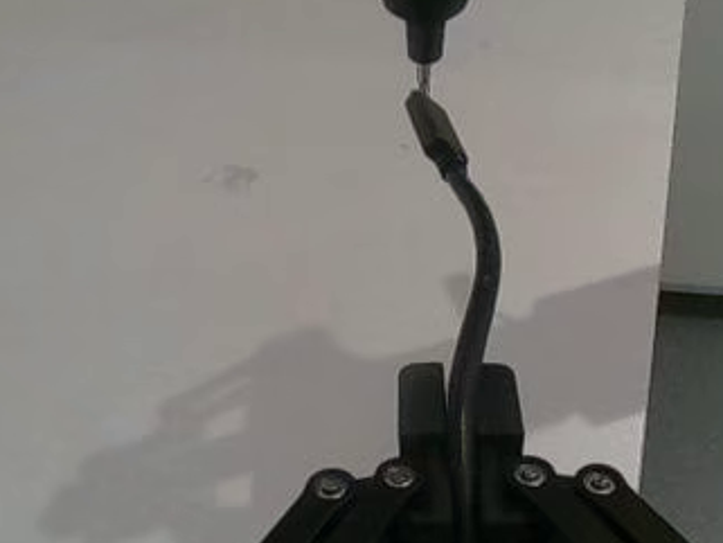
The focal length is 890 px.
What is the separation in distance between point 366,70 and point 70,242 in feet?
0.68

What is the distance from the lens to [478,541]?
147 mm

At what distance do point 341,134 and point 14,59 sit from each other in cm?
20.7

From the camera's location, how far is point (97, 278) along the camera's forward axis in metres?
0.41

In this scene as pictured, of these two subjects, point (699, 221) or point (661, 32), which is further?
point (699, 221)

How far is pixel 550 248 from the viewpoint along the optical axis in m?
0.41

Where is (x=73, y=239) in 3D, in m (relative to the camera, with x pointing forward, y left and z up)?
(0.429, 0.135, 0.014)

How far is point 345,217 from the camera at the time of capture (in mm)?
446

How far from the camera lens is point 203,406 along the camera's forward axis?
353mm

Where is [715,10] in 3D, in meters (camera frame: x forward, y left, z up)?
(0.952, -0.384, 0.283)

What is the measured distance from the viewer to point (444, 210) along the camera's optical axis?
446mm

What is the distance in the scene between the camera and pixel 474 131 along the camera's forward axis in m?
0.47

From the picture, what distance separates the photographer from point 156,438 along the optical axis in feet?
1.12

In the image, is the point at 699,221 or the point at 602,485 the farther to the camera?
the point at 699,221

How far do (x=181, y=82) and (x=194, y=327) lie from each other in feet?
0.66

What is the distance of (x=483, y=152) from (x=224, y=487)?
8.92 inches

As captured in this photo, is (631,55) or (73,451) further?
(631,55)
